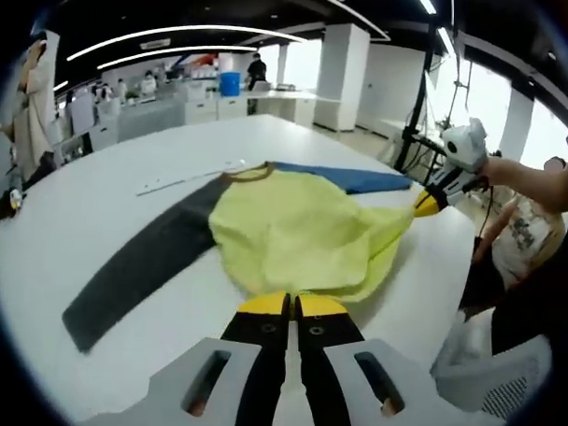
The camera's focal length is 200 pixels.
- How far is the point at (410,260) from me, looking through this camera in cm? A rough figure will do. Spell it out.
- Twenty-nine centimetres
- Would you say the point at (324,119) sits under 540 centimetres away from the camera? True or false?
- True
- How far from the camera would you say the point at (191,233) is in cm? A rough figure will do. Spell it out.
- Thirty centimetres
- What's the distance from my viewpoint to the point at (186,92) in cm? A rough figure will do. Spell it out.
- One hundred eighty-five centimetres
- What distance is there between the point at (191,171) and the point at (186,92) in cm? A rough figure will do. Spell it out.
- Two hundred fourteen centimetres
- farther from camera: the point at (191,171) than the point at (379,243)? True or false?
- True
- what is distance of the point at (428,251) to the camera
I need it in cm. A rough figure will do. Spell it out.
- Thirty centimetres
